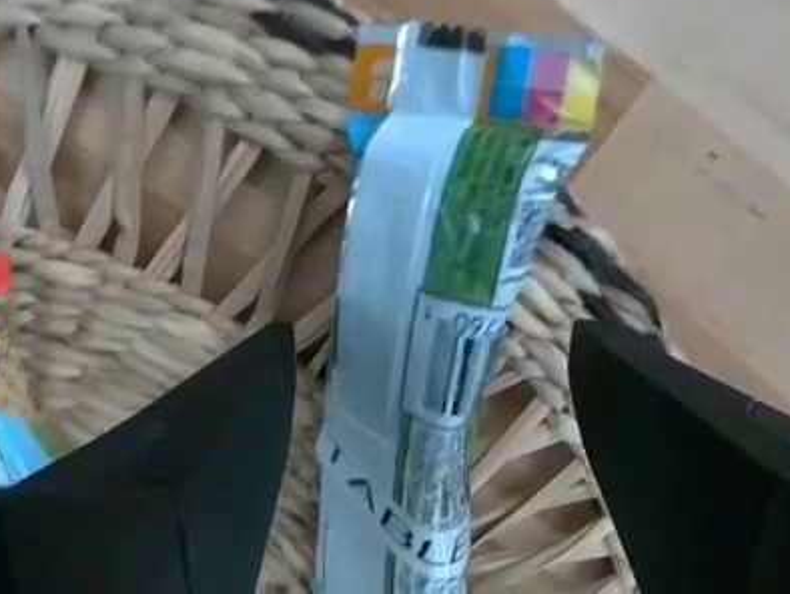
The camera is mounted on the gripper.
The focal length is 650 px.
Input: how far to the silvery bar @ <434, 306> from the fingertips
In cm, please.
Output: 1.7 centimeters away.
